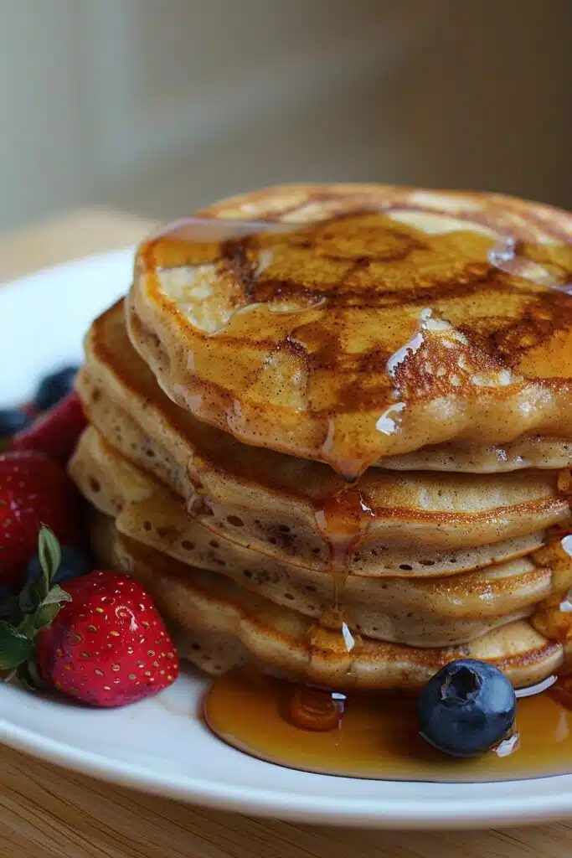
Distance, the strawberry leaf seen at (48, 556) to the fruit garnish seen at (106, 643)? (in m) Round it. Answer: Approximately 0.02 m.
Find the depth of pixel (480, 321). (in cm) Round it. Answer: Approximately 30 cm.
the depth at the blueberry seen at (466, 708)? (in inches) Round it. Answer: Approximately 11 in.
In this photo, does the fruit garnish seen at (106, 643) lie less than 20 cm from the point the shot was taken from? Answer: No.
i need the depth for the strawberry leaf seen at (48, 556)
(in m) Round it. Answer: Approximately 0.30 m.
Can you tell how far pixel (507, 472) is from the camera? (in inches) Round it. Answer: Approximately 12 in.
